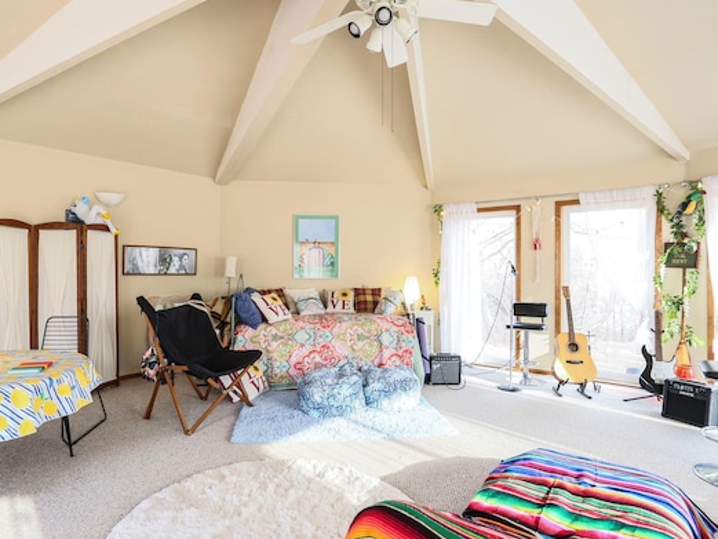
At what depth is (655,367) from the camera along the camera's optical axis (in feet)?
12.8

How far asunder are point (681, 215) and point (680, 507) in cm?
363

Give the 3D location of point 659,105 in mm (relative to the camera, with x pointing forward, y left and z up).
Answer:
(3627, -2676, 1464)

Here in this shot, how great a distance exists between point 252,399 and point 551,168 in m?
4.19

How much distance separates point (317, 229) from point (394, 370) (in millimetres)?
2458

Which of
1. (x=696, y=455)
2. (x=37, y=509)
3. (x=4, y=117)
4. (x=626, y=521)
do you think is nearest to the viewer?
(x=626, y=521)

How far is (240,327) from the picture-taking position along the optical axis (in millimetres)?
3983

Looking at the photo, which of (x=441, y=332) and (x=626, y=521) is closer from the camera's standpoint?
(x=626, y=521)

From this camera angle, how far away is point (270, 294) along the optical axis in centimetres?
467

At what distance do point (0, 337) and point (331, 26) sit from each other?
381cm

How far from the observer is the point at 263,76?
3.55m

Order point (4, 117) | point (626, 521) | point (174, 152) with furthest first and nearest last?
point (174, 152), point (4, 117), point (626, 521)

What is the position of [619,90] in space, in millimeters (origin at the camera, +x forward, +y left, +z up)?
(3332, -2139, 1476)

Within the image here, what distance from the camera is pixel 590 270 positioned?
4.62 metres

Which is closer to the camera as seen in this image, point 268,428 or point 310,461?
point 310,461

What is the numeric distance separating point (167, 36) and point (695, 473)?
4874 mm

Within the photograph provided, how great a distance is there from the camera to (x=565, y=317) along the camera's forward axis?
472 cm

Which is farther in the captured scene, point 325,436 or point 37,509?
point 325,436

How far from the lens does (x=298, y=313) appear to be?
4.85 meters

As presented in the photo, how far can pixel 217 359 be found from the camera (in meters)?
3.39

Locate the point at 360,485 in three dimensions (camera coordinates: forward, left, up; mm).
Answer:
(2153, -3, -1200)

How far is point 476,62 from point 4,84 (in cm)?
382

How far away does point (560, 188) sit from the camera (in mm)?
4722
